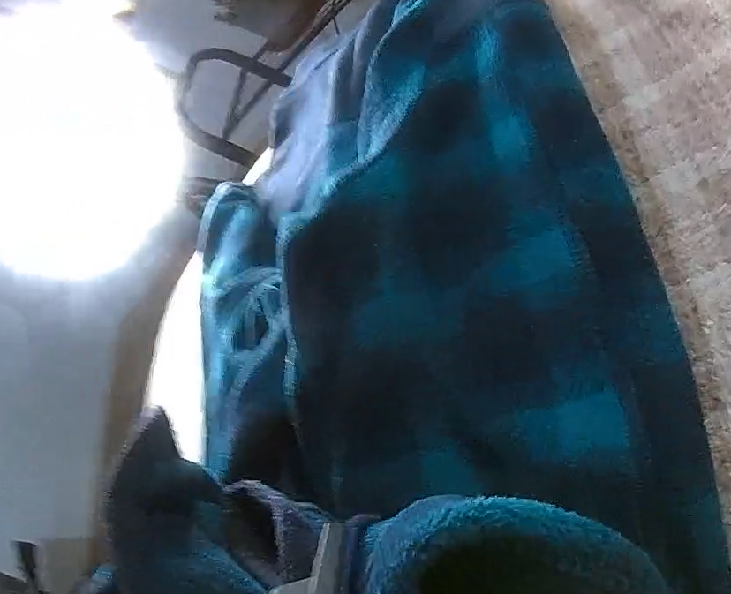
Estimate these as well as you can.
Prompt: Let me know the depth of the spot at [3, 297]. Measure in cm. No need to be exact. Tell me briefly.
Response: The depth is 220 centimeters.

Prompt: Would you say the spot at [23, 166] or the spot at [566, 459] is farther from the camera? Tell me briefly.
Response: The spot at [23, 166], by depth.

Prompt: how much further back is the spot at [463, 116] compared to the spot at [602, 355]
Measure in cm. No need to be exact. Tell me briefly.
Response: Just about 8 centimeters.

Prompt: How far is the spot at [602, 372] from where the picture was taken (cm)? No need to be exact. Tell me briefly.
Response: I'd say 13 centimeters.

